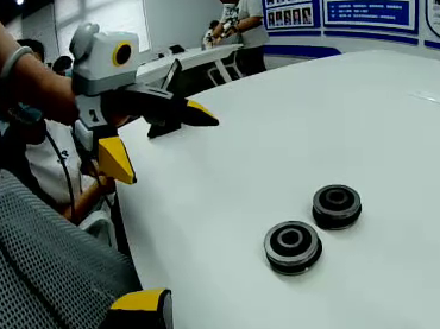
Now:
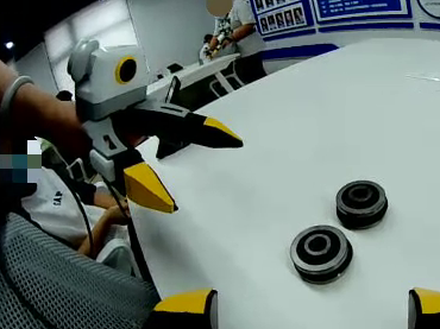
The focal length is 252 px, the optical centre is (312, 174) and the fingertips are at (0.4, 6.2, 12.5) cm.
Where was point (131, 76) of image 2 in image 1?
[125, 60]
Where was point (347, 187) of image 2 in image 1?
[325, 189]
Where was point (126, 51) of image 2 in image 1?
[124, 37]
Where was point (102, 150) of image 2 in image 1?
[86, 121]
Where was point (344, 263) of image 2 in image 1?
[312, 258]
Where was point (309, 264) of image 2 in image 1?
[280, 255]
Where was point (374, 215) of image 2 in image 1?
[347, 218]
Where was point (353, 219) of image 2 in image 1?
[327, 219]
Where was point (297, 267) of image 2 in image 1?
[269, 257]
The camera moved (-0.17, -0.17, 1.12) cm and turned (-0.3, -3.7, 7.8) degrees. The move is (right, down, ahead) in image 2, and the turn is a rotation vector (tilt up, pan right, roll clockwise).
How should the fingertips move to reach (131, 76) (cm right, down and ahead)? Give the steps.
Match in image 1: (125, 60)
Lens distortion: too large to triangulate
Depth ≈ 18.1 cm
Right of the camera ≈ -17.3 cm
Down from the camera ≈ -9.4 cm
From the fingertips = (right, down, depth) − fingertips = (-17.3, -9.4, 18.1) − (0.4, 6.2, 12.5) = (-17.7, -15.6, 5.6) cm
Between the fingers? no
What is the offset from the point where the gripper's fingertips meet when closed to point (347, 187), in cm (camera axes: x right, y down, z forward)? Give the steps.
Match in image 1: (325, 189)
Lens distortion: small
With the camera's turn undone = (325, 189) rotated by (0.3, 3.7, -7.8) degrees = (343, 185)
Disparity in x = 343 − 347 = -4 px, too small to triangulate
Depth ≈ 21.6 cm
Right of the camera = (x − centre x) × depth ÷ focal length = (347 − 312) × 21.6 ÷ 252 = 3.0 cm
Down from the camera = (y − centre y) × depth ÷ focal length = (187 − 174) × 21.6 ÷ 252 = 1.1 cm
From the fingertips = (right, down, depth) − fingertips = (3.0, 1.1, 21.6) − (0.4, 6.2, 12.5) = (2.6, -5.1, 9.1) cm
Between the fingers? no
